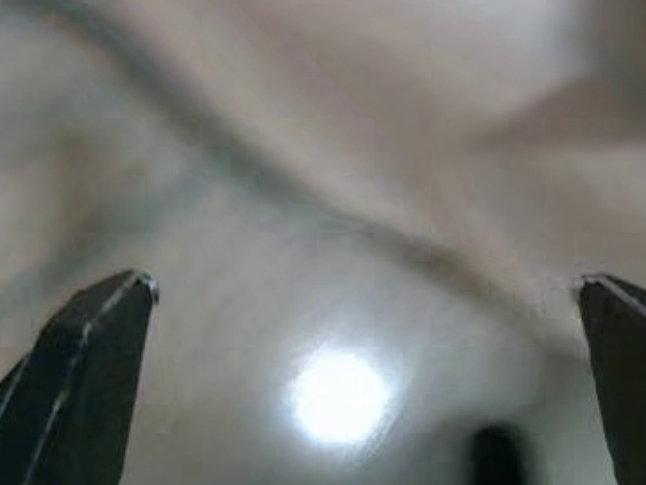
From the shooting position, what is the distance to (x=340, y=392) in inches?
28.48

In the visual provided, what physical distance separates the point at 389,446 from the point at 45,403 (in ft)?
2.235

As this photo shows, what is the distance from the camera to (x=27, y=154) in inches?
31.00

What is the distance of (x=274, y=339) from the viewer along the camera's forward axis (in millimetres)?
725

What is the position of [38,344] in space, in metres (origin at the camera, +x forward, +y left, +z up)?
(0.085, 0.033, -0.012)

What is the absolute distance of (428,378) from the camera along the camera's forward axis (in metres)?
0.737

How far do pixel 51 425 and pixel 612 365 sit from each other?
0.242 feet

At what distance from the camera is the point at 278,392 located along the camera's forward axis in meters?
0.719

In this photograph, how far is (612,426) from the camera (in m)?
0.102

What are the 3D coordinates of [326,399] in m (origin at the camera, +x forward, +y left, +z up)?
(0.722, -0.003, -0.153)

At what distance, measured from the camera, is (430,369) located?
2.423ft

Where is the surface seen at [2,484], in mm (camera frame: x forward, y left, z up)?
(70, 30, -23)

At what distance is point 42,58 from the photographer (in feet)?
2.620

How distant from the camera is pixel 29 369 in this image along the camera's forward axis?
0.081 meters
